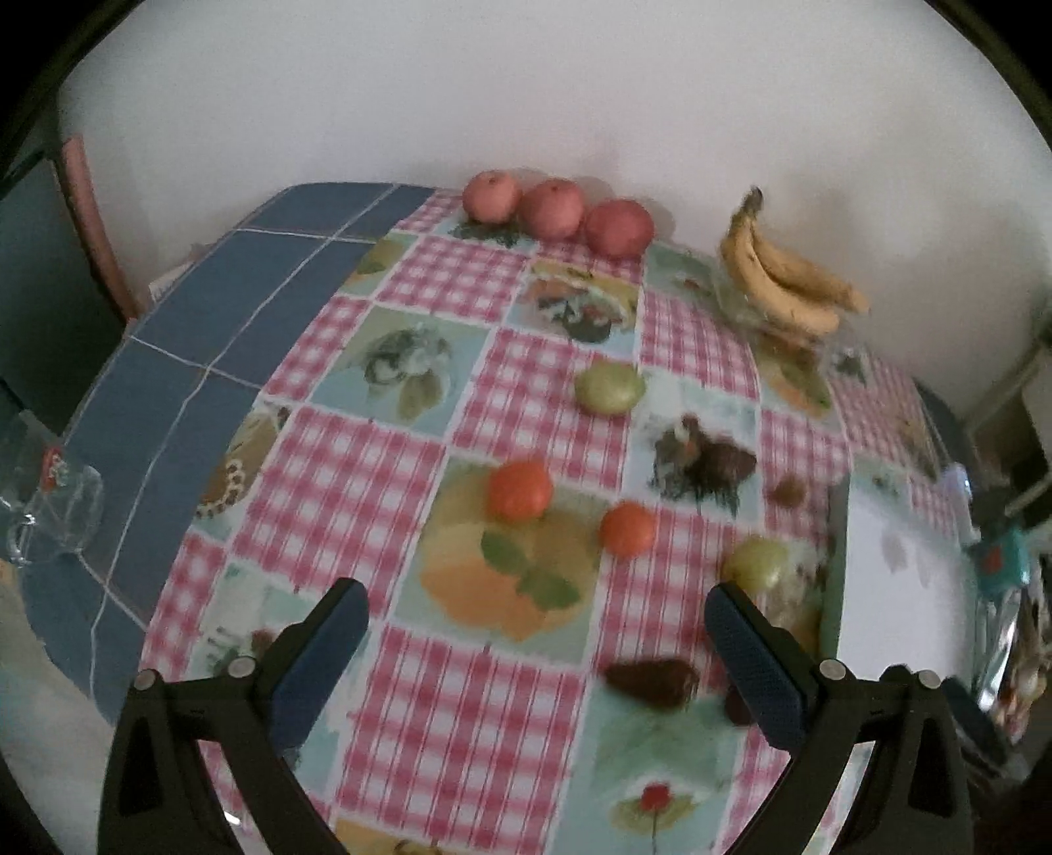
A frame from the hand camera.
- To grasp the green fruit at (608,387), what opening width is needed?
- approx. 5cm
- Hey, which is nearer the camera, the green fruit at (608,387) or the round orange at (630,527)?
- the round orange
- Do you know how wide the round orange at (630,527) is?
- approx. 4cm
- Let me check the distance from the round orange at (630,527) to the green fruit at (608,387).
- approx. 10cm
